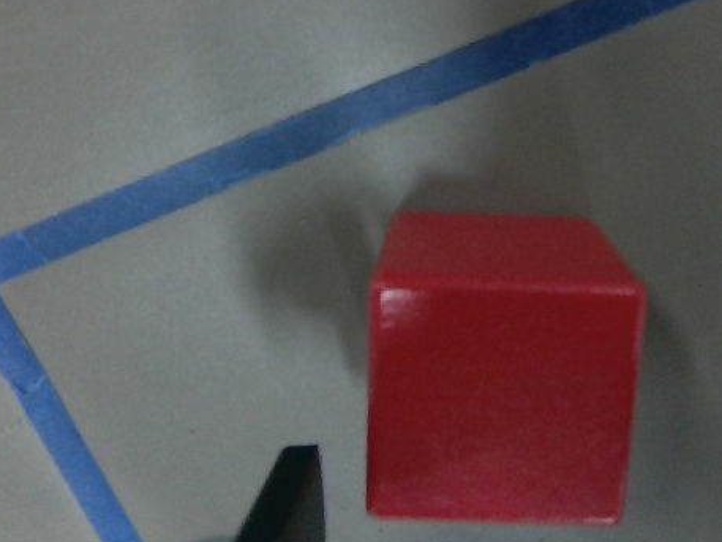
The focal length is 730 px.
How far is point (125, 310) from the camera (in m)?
0.164
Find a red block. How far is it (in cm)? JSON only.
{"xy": [506, 318], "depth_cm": 12.0}
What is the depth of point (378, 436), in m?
0.124
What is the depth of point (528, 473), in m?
0.125
